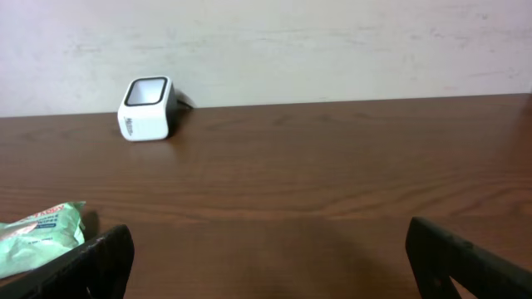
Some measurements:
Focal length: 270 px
| viewer distance to the pale green packet at pixel (37, 237) | 27.3 cm |
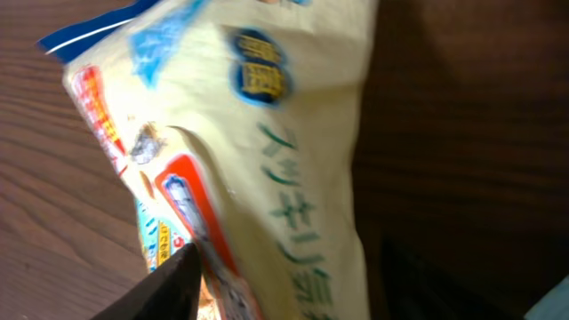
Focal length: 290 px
| viewer distance to the snack bag at pixel (214, 88) | 8.1 cm |
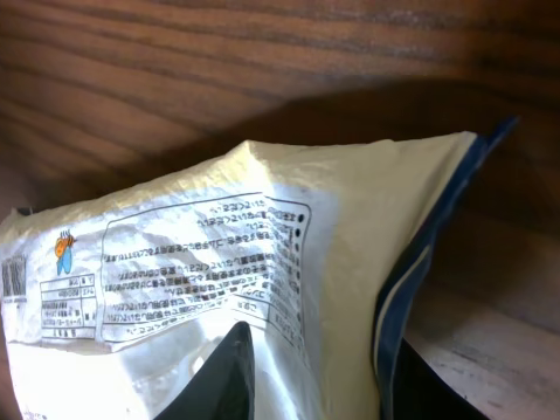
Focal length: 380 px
| viewer distance to the small barcode at pixel (13, 264) | 16.5 cm |
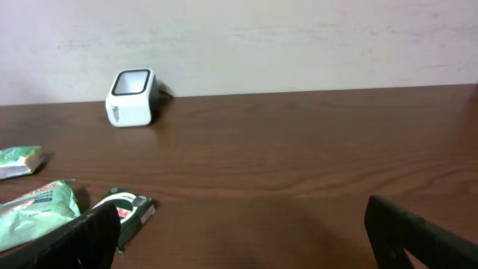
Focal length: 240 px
| viewer distance to the pale green packet at pixel (43, 209) | 27.7 cm |
